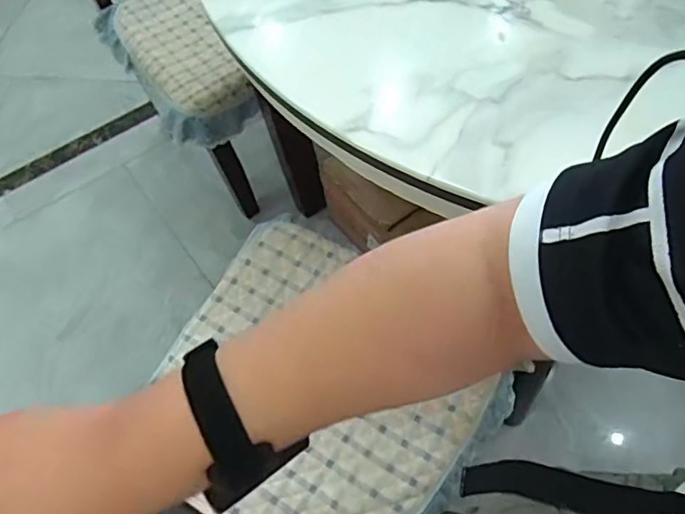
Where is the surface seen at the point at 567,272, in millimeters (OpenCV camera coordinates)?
(116, 8, 281)

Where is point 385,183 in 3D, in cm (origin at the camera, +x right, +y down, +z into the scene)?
(4.7, -7.8, 59.6)

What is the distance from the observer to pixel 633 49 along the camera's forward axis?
0.60 m

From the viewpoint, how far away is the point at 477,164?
0.55 m

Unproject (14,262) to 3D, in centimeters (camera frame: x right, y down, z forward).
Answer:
(-78.6, 0.6, 153.6)

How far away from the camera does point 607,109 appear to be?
0.55 meters

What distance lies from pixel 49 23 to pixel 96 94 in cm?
30.7

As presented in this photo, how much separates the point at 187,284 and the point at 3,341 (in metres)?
0.39

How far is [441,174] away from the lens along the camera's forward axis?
0.54 m

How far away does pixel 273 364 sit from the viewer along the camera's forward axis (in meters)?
0.33

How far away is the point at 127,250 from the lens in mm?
1502

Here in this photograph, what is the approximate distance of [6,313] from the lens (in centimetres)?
144.0

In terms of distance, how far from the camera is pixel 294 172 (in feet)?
4.54

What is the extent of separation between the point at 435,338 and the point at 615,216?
0.12 metres

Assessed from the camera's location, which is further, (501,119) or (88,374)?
(88,374)

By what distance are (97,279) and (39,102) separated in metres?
0.79

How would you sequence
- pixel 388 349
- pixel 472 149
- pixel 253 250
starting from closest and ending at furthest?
pixel 388 349 → pixel 472 149 → pixel 253 250

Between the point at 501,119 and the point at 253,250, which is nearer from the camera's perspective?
the point at 501,119

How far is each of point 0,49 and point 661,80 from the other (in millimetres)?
2028

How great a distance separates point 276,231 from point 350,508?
42.8 centimetres

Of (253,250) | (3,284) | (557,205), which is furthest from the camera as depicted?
(3,284)

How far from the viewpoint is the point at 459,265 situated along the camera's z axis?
313 mm
